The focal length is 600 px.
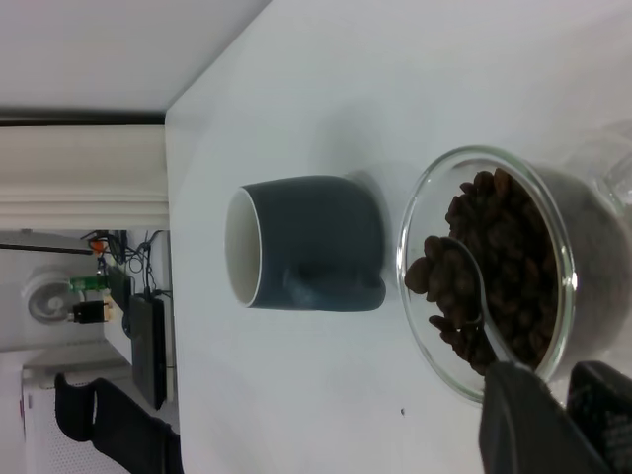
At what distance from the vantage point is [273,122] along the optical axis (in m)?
0.575

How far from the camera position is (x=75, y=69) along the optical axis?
0.781 m

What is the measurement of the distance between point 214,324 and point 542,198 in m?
0.647

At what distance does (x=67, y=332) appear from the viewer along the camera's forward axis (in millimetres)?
3349

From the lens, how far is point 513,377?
115 millimetres

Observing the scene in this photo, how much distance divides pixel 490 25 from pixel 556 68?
0.169 ft

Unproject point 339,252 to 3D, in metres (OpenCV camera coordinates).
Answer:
(0.018, 0.006, 0.374)

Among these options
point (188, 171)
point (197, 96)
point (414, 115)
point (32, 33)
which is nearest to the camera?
point (414, 115)

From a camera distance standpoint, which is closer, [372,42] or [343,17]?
[372,42]

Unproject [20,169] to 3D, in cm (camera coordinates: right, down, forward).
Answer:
(-45.6, -11.5, 95.2)

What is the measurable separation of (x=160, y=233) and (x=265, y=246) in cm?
119.5

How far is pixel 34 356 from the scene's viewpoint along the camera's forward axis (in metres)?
3.276

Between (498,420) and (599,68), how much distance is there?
0.192 m

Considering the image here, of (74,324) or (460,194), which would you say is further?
(74,324)

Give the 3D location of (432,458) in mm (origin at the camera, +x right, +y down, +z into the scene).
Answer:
(73, 131, 367)

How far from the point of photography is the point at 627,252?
0.726 feet

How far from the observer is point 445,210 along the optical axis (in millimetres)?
235

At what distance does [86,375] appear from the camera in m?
3.319

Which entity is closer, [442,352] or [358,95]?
[442,352]

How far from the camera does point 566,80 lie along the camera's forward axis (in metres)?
0.266

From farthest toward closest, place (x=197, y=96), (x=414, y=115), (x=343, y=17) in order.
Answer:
(x=197, y=96), (x=343, y=17), (x=414, y=115)

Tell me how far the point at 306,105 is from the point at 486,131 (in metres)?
0.222

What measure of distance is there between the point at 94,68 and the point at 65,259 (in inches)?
107.63
